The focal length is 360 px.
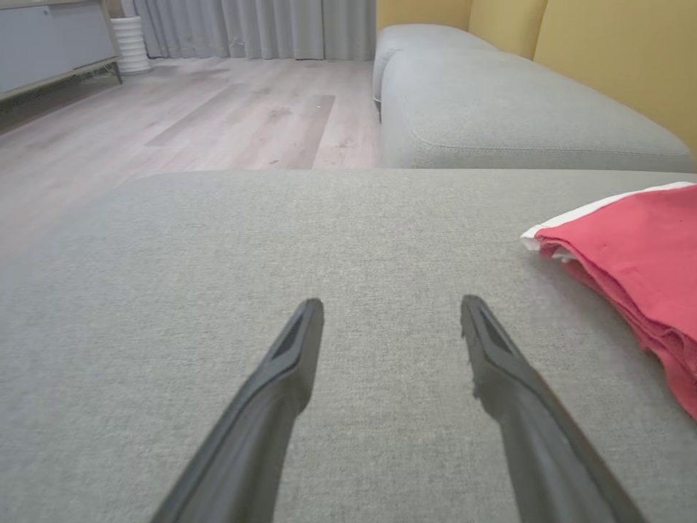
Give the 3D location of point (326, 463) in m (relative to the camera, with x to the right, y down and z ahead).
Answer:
(-0.010, 0.089, 0.154)

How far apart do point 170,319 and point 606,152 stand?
69.5 cm

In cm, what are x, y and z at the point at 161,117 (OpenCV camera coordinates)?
(-94.9, -73.6, 193.7)

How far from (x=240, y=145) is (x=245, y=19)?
2.51 m

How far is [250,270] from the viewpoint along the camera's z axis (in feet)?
0.85

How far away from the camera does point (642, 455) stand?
14.1 cm

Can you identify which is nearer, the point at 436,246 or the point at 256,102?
the point at 436,246

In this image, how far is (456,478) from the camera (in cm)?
14.4

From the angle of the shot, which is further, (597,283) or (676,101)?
(676,101)

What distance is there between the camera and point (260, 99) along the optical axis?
7.309ft

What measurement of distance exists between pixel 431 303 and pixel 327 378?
80 mm

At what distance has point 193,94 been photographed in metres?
2.33

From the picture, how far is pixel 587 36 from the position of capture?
3.322 feet

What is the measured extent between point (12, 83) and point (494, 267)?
98.54 inches

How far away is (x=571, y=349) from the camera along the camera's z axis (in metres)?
0.18

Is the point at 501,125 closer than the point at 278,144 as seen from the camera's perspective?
Yes

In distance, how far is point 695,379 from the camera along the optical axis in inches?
5.74
